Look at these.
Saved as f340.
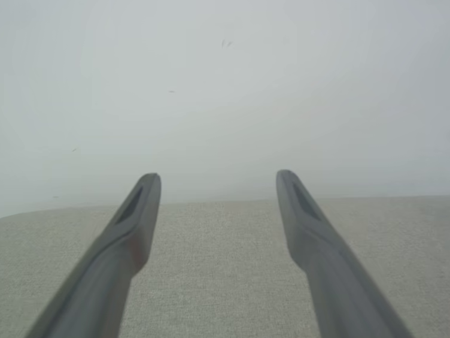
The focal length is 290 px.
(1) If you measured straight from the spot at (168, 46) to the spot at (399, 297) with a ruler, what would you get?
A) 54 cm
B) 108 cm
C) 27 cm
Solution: A)
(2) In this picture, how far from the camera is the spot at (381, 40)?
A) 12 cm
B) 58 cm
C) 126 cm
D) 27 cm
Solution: B)
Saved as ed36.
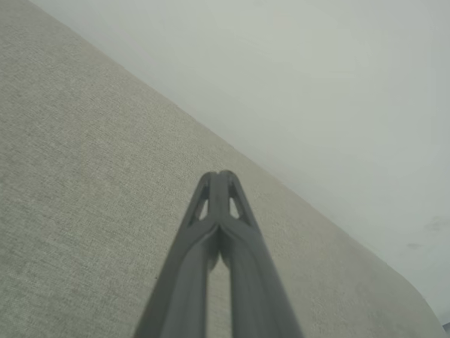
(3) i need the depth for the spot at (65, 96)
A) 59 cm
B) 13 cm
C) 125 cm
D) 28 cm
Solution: D)
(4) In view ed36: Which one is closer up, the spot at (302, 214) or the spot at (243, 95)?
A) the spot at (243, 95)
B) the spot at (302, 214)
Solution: B)
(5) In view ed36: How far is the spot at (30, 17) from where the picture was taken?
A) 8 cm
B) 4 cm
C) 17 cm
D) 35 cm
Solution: D)
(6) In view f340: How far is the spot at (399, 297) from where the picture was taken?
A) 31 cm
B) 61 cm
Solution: A)
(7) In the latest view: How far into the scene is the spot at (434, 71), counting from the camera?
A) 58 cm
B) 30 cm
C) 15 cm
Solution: A)
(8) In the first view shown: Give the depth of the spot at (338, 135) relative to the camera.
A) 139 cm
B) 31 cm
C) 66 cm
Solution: C)
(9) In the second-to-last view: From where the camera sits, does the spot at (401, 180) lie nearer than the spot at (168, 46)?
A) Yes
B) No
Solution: B)
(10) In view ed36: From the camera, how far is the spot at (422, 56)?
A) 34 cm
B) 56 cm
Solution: B)
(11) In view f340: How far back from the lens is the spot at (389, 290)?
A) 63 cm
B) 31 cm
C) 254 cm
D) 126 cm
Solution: B)
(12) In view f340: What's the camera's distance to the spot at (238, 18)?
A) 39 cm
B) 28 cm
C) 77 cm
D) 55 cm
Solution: D)
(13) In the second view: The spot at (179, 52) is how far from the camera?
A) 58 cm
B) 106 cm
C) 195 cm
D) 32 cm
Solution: A)
